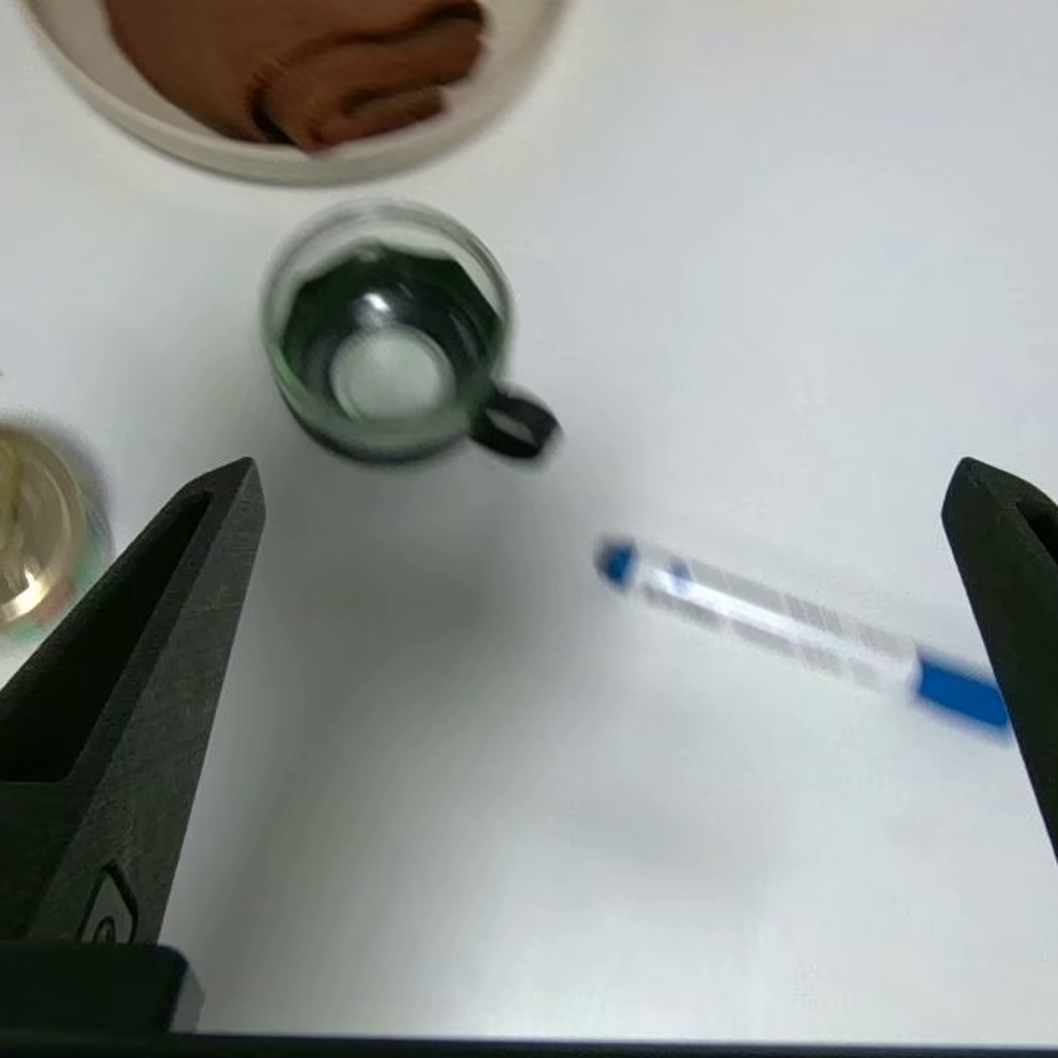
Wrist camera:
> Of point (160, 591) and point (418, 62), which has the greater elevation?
point (160, 591)
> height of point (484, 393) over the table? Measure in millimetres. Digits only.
37
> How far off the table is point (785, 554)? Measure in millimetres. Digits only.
0
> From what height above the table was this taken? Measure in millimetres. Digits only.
316
